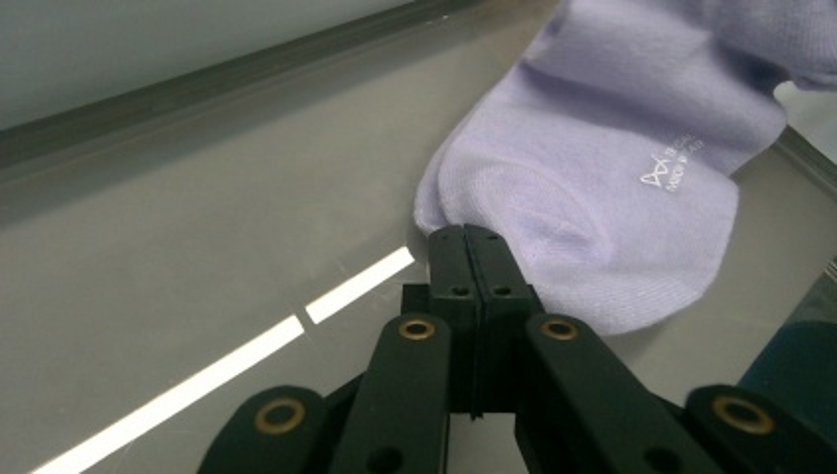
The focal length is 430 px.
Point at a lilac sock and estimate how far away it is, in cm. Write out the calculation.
Pixel: (585, 162)
Endpoints: (505, 78), (733, 213)
Size in pixels = sqrt((733 - 505)^2 + (213 - 78)^2) = 265 px
Physical size ≈ 7.6 cm
Distance = focal length * physical size / size in pixels = 430 * 7.6 / 265 = 12.3 cm
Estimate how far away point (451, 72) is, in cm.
15.9
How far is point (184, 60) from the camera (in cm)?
12.3
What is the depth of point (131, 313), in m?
0.10
